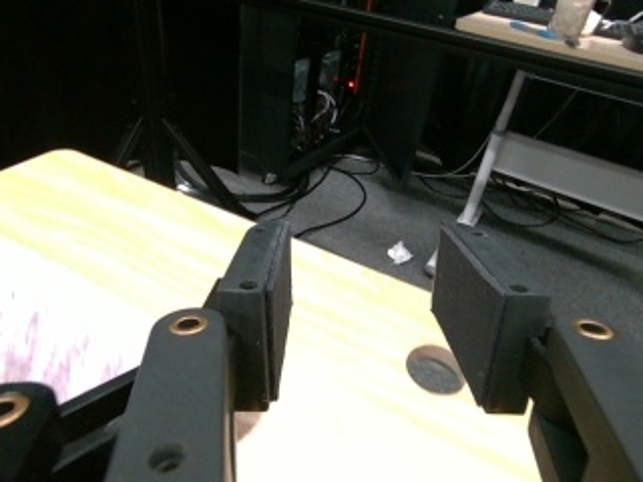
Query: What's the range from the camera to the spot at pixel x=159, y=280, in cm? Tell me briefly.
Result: The spot at pixel x=159, y=280 appears at a camera distance of 41.7 cm.
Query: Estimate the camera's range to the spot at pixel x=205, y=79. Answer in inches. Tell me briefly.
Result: The depth of the spot at pixel x=205, y=79 is 60.3 in.
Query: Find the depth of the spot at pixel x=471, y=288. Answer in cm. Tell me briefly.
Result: The camera sees the spot at pixel x=471, y=288 at a depth of 8.8 cm.
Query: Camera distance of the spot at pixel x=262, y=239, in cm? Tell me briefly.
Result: The depth of the spot at pixel x=262, y=239 is 9.7 cm.
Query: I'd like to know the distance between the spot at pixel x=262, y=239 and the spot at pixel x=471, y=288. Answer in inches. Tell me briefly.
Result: The spot at pixel x=262, y=239 and the spot at pixel x=471, y=288 are 1.8 in apart.
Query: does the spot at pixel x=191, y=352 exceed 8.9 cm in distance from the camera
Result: No
